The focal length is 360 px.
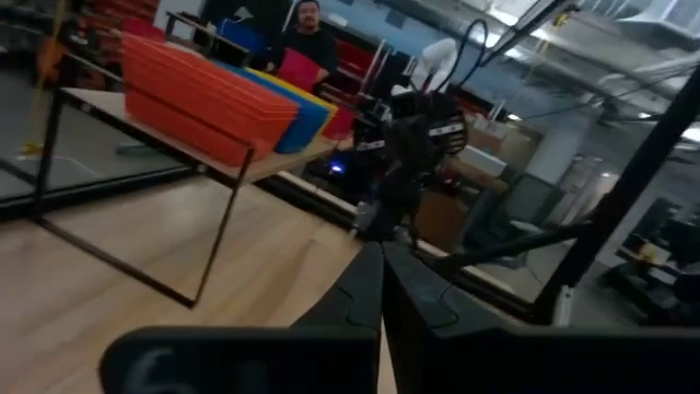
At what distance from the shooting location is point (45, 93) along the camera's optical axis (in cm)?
302.0

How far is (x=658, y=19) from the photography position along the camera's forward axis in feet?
10.812

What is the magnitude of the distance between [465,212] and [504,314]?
1.860m

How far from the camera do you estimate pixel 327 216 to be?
2.485ft

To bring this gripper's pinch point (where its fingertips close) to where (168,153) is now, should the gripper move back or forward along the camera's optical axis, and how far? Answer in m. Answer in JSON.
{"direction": "forward", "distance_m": 0.222}

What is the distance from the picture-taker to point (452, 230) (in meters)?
2.540

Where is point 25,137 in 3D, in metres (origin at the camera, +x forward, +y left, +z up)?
(2.196, 2.049, 0.396)

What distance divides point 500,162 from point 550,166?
2.465 meters

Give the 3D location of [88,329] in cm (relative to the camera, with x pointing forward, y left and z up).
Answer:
(28.8, 21.7, -10.6)

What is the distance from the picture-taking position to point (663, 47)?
3.644m

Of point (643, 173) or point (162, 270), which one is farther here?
point (643, 173)

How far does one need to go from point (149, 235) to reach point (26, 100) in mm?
3293

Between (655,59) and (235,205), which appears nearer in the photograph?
(235,205)

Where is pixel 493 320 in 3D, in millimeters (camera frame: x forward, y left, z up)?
(61, -24, -21)

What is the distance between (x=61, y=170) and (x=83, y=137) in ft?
2.149

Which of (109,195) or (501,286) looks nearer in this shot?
(109,195)

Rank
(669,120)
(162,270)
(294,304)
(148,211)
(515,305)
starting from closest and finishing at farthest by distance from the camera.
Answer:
(162,270)
(294,304)
(148,211)
(669,120)
(515,305)

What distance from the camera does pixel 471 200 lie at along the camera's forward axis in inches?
98.75

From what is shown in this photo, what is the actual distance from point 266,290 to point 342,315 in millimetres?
405

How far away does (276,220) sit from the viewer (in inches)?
25.36

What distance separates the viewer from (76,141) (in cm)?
245.6

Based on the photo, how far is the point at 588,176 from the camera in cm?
424.2

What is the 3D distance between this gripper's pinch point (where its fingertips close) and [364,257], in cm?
1.8

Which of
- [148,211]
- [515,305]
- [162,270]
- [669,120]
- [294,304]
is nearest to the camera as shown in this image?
[162,270]

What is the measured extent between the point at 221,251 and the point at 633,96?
505.9 cm

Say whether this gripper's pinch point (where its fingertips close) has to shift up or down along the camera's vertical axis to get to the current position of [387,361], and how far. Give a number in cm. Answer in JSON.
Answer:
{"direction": "down", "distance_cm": 17.2}

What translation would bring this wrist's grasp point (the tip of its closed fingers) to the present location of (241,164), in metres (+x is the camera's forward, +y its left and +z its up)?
(0.233, 0.118, 0.054)
